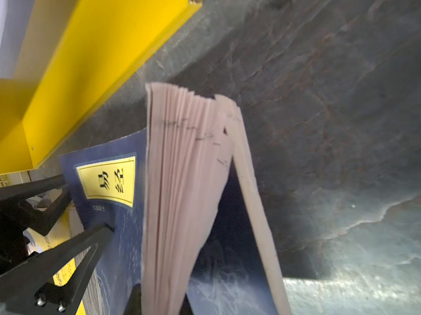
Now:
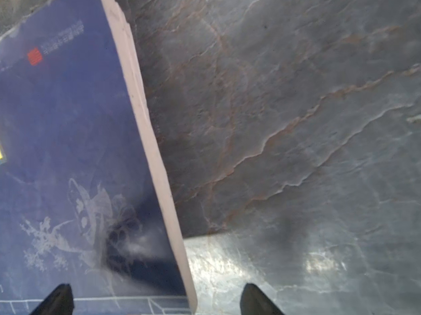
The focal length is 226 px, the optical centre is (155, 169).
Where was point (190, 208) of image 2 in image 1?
[298, 258]
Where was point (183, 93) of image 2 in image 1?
[288, 155]
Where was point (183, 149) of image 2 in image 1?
[289, 205]
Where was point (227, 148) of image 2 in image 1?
[338, 210]
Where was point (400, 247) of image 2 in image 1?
out of view
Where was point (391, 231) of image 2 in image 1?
out of view
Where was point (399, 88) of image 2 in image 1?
out of view
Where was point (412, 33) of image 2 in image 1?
out of view
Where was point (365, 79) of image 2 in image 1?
out of view
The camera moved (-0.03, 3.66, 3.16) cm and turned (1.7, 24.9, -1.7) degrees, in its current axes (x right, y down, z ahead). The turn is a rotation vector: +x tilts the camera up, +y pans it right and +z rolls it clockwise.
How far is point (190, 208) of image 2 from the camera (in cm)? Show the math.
In image 1: (298, 258)
Lens distortion: small, but non-square pixels can throw off triangulation
Depth by eye ≈ 12.9 cm
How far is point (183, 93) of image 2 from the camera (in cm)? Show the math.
In image 1: (288, 155)
Lens distortion: small, but non-square pixels can throw off triangulation
Depth by eye ≈ 12.3 cm
